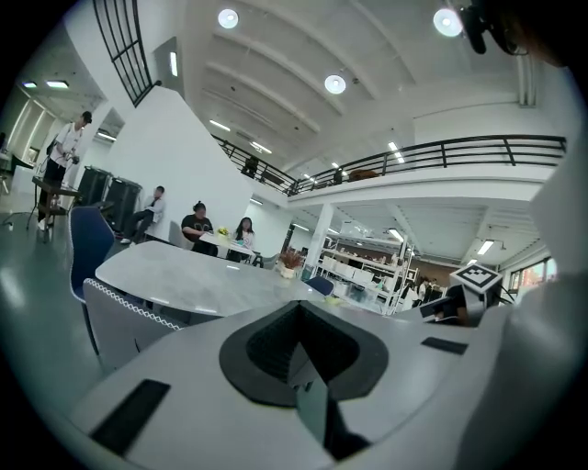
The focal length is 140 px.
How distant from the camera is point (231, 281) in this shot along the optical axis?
0.669 metres

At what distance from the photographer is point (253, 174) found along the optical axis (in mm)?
5044

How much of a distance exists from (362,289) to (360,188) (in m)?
2.141

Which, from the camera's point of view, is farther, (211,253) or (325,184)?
(325,184)

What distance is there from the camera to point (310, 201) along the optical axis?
427.6cm

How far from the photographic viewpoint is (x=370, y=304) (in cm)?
223.5

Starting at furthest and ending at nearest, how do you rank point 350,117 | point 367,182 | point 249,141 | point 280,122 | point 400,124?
1. point 249,141
2. point 280,122
3. point 350,117
4. point 400,124
5. point 367,182

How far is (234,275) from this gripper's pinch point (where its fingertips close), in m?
0.774

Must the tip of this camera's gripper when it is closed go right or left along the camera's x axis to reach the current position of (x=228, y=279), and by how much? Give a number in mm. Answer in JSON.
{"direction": "left", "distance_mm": 364}

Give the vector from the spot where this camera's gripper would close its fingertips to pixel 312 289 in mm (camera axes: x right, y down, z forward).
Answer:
(124, 382, 925)

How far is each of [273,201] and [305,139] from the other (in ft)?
12.612

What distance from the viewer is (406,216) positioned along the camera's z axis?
322.0 centimetres

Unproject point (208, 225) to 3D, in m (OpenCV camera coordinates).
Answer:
(-1.546, -0.149, 2.217)

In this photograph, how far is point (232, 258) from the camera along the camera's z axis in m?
2.104

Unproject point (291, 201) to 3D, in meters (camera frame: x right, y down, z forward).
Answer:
(-0.162, -1.257, 5.308)

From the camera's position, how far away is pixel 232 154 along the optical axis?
4.702 metres

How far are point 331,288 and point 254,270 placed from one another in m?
0.601

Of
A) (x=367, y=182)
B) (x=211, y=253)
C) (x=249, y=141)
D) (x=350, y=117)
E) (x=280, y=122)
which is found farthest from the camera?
(x=249, y=141)

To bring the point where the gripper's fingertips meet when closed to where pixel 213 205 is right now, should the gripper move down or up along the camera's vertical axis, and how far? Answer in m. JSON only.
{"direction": "up", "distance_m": 0.729}

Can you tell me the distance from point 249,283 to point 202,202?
2990mm

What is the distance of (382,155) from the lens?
9.550 feet

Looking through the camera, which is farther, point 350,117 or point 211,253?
point 350,117

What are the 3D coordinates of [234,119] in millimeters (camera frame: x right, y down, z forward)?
(-3197, -5985, 5729)

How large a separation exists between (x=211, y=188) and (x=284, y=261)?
287.9 cm

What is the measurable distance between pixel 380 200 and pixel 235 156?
519.5 cm

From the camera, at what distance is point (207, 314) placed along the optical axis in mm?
347

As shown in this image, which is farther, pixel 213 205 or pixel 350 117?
pixel 350 117
